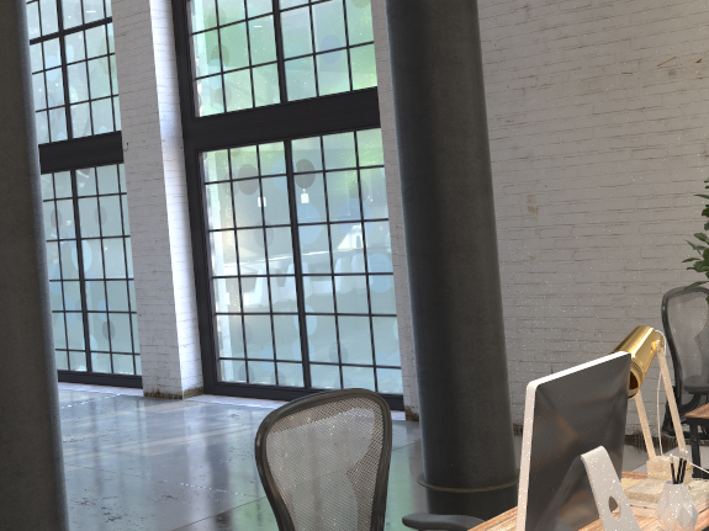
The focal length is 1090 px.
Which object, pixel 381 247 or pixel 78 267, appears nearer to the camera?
pixel 381 247

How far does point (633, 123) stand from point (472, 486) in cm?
244

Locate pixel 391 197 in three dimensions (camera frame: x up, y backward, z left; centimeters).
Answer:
(50, -808, -27)

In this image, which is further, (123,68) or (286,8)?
(123,68)

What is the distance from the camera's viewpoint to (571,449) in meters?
2.64

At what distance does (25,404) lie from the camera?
12.6ft

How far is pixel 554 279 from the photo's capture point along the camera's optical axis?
7306mm

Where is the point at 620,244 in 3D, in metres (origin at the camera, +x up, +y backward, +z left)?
(0.14, -6.98, -1.66)

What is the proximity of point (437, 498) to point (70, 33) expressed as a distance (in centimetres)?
685

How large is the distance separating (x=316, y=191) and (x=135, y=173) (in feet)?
6.45

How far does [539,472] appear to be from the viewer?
2566mm

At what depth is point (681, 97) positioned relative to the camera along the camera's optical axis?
6635 mm

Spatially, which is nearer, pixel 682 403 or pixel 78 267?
pixel 682 403

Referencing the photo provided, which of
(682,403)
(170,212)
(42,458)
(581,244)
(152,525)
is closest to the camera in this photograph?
(42,458)

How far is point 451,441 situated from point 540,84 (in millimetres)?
2484

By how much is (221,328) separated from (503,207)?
3.37 meters

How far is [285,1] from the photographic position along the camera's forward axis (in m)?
8.98

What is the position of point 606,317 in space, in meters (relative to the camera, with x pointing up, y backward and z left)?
(-0.32, -7.10, -1.59)

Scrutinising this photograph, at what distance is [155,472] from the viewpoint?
7.10 meters

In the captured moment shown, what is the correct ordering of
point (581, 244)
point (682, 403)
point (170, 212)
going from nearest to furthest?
point (682, 403) < point (581, 244) < point (170, 212)

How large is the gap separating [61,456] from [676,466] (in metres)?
2.17

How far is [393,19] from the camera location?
6.17m

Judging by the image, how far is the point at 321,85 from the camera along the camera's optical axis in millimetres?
8820
